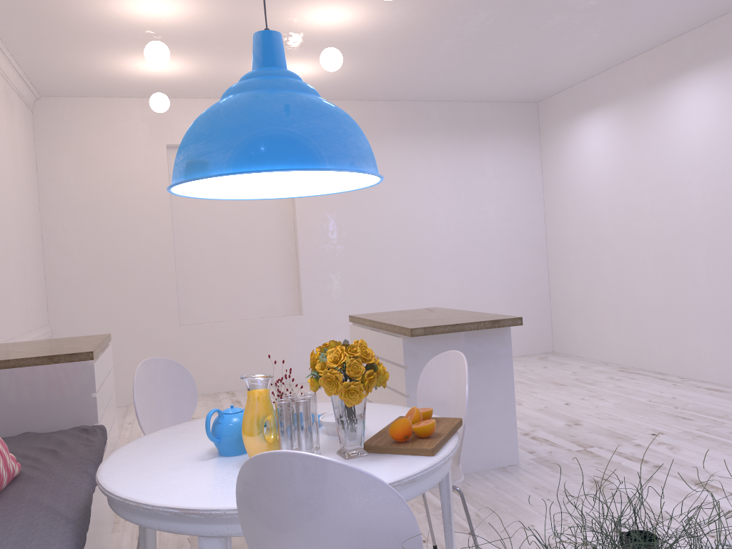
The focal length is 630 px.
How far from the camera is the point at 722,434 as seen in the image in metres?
3.87

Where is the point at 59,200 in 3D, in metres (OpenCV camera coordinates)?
(-2.85, -0.69, 5.89)

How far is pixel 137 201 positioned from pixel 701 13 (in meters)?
5.10

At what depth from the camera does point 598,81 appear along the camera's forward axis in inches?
251

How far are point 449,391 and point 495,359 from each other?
120cm

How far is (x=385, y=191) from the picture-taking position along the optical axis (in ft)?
22.5

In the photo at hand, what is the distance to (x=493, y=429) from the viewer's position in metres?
3.54

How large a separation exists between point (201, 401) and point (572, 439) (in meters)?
3.47

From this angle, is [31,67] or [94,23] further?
[31,67]

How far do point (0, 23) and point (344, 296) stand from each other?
384 cm

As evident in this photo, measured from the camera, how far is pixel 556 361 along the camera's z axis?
6.81m

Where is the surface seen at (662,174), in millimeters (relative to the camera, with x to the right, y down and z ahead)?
(2641, -889, 5651)

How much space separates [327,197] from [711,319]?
3742mm

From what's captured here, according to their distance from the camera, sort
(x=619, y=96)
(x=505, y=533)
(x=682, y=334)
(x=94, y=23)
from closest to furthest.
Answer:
(x=505, y=533) < (x=94, y=23) < (x=682, y=334) < (x=619, y=96)

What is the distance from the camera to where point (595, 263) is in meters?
6.61

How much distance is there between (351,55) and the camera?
5.29 m

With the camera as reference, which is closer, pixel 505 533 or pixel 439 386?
pixel 439 386

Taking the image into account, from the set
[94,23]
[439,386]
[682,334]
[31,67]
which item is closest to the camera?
[439,386]

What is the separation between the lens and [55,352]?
10.8 feet

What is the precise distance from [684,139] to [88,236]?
17.7 feet

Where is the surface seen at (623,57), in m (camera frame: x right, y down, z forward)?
(2.39, -2.01, 5.87)

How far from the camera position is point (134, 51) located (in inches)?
192

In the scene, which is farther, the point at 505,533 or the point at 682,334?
the point at 682,334
